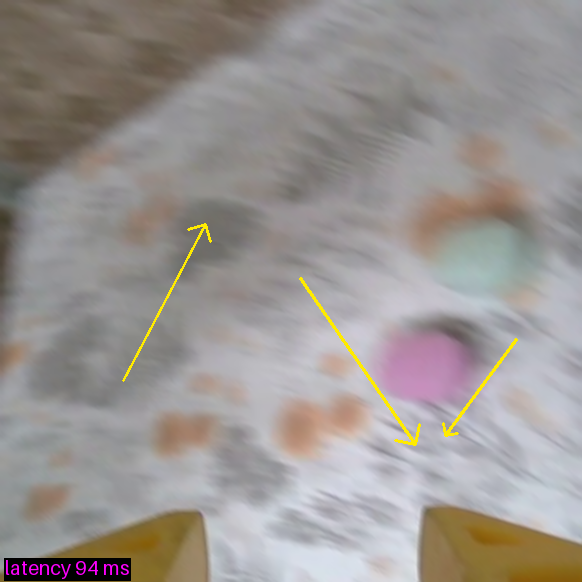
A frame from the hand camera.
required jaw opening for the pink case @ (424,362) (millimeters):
43
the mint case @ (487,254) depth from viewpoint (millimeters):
362
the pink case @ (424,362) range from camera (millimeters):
367
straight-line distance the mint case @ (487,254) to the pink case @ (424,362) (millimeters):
73
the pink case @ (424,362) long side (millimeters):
62
